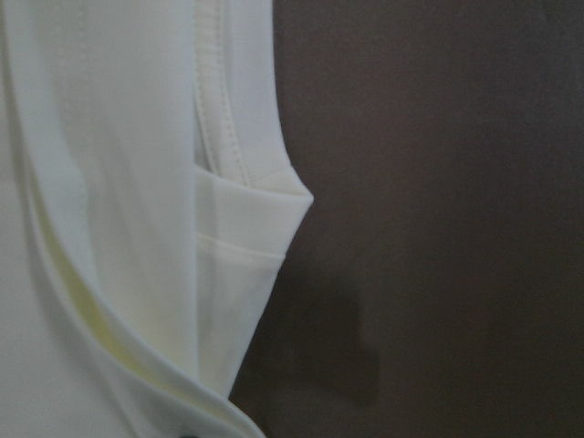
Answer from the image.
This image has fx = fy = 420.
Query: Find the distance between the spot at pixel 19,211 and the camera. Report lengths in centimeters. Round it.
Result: roughly 12 centimeters
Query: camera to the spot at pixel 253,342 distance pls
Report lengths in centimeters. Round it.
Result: roughly 15 centimeters
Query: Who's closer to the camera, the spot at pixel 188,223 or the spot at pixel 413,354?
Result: the spot at pixel 188,223
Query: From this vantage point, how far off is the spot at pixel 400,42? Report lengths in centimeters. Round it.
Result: roughly 16 centimeters
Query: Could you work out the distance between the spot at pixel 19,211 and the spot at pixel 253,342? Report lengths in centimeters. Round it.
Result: roughly 8 centimeters
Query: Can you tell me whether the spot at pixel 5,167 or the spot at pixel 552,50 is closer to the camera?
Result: the spot at pixel 5,167
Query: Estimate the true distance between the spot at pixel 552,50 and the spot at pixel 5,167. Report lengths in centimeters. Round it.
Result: roughly 22 centimeters
